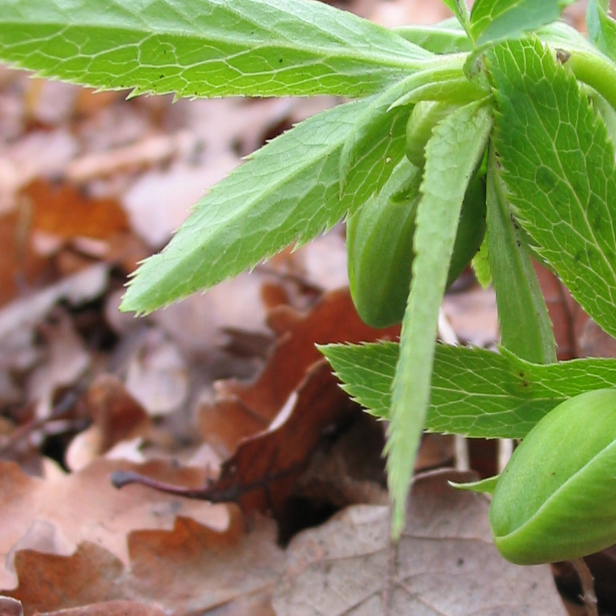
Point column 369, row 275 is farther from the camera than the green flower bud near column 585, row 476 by 0.02 m.
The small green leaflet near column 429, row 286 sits 0.13 m from the camera.
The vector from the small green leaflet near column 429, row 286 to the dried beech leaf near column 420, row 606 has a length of 0.07 m.
